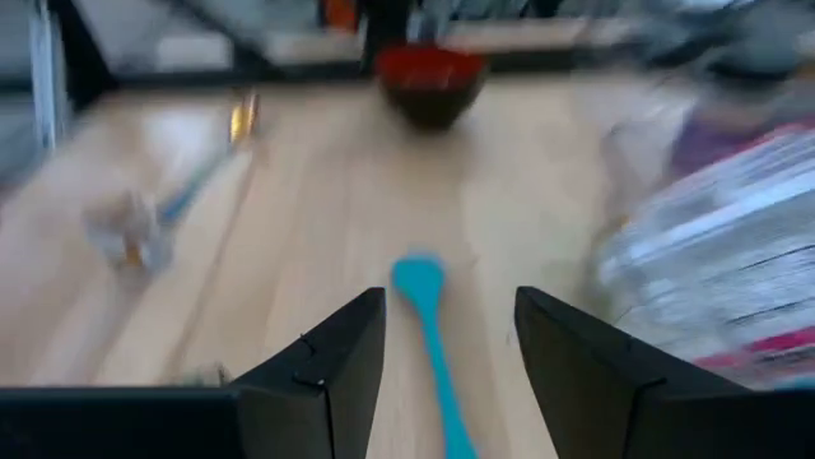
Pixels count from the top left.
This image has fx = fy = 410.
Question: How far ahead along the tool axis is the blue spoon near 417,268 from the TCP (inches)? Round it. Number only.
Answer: 6

